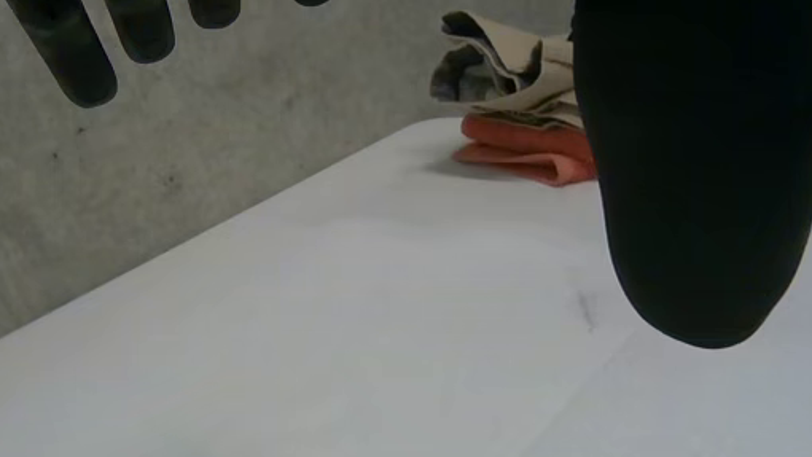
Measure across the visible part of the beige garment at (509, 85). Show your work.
True size ≈ 8.7 cm
Edges: (501, 118), (523, 31)
Size in the image = sqrt((523 - 501)^2 + (118 - 31)^2) = 90 px
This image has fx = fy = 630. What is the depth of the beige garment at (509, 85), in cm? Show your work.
Distance from the camera = focal length * true size / size in the image = 630 * 8.7 / 90 = 60.9 cm
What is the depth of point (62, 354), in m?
0.563
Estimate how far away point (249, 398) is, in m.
0.413
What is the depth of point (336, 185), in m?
0.802
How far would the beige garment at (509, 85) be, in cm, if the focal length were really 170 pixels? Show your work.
Distance from the camera = focal length * true size / size in the image = 170 * 8.7 / 90 = 16.4 cm
